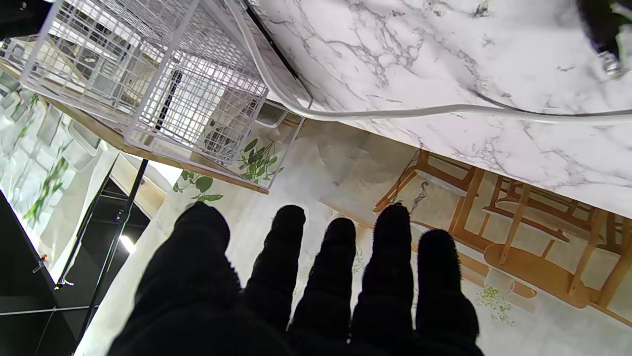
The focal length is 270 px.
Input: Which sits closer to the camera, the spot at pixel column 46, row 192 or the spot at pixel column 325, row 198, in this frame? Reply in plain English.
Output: Of the spot at pixel column 46, row 192 and the spot at pixel column 325, row 198, the camera is closer to the spot at pixel column 325, row 198.
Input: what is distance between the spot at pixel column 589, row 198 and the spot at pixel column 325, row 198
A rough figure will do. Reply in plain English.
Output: The direct distance between the spot at pixel column 589, row 198 and the spot at pixel column 325, row 198 works out to 20 inches.
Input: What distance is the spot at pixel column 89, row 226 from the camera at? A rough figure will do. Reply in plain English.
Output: The image puts the spot at pixel column 89, row 226 at a depth of 54 inches.
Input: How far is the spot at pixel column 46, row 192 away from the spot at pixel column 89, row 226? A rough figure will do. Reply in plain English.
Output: The direct distance between the spot at pixel column 46, row 192 and the spot at pixel column 89, row 226 works out to 17 inches.
